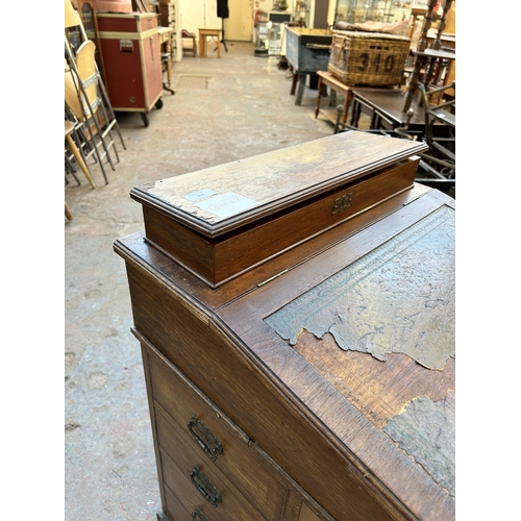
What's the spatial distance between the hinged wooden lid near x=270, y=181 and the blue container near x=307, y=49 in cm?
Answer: 369.5
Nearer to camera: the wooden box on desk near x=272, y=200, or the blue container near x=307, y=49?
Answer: wooden box on desk
